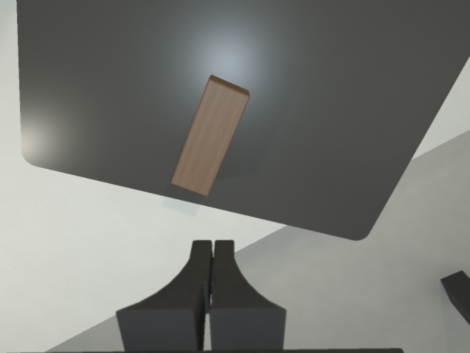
The approach depth from the fingertips to the block is about 18.9 centimeters.
The straight-line distance between the gripper tips and pixel (303, 82) is 25.0 centimeters.
The left-right offset of the block with respect to the end effector is 1.4 centimeters to the left.
Pixel (75, 90) is positioned to the gripper's left.
According to the wrist camera, the block sits relative to the claw's center line at 0.4 centimeters up.
The side of the gripper that pixel (325, 161) is on is the right.
Only counting the approach direction, pixel (325, 161) is forward of the fingertip plane by 22.9 centimeters.
